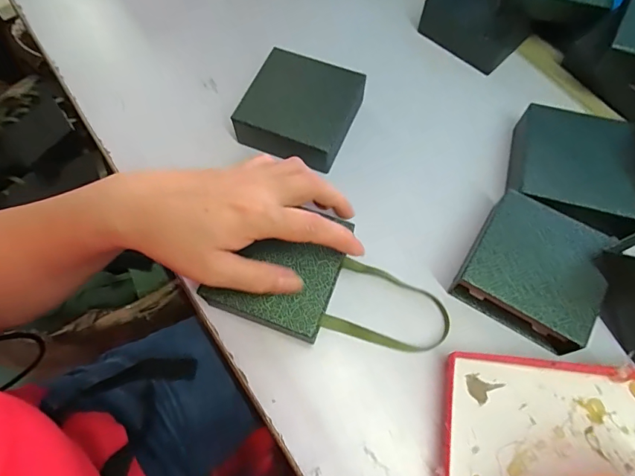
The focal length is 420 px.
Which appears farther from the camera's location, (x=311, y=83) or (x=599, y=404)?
(x=311, y=83)

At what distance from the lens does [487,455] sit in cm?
28.7

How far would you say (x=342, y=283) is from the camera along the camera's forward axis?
13.22 inches

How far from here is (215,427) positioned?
18.33 inches

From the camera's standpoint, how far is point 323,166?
1.187 ft

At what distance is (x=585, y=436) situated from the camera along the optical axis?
0.937 ft

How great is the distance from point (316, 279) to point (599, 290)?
20.3cm

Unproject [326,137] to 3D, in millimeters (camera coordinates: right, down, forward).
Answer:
(8, -93, 388)

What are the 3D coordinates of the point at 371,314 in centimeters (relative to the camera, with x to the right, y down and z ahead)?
(4.2, 6.0, 32.8)

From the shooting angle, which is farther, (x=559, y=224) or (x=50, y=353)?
(x=50, y=353)

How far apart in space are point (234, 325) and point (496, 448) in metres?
0.206

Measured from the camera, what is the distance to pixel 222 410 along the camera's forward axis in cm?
47.7

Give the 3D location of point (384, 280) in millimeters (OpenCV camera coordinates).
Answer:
(54, 34, 338)

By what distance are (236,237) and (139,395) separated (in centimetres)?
25.1

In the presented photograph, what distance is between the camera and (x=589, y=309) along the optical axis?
0.294m

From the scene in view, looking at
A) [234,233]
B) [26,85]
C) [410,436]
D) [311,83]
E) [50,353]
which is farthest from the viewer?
[26,85]

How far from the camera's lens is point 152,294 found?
2.039ft

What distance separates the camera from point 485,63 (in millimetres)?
418

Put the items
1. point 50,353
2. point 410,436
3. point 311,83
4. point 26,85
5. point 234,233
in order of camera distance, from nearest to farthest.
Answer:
point 234,233 < point 410,436 < point 311,83 < point 50,353 < point 26,85

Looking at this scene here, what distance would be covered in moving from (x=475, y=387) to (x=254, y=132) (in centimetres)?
26.5

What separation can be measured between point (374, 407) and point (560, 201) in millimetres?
214

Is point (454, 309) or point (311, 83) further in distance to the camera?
point (311, 83)

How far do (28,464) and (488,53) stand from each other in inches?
18.71
